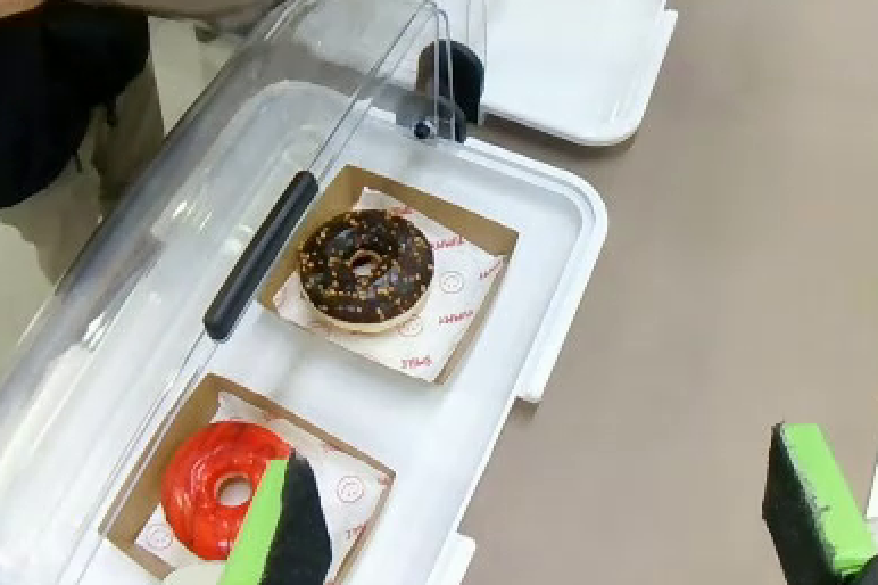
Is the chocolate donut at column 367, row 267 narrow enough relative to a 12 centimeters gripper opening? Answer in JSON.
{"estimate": true}
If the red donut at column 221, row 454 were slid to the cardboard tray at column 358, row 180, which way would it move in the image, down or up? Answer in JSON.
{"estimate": "up"}
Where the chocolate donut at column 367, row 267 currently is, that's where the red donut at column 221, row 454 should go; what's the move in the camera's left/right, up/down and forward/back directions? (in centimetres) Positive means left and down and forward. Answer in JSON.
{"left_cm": -8.4, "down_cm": -11.2, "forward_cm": 8.2}
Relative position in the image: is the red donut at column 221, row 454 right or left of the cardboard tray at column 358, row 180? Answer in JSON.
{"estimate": "left"}
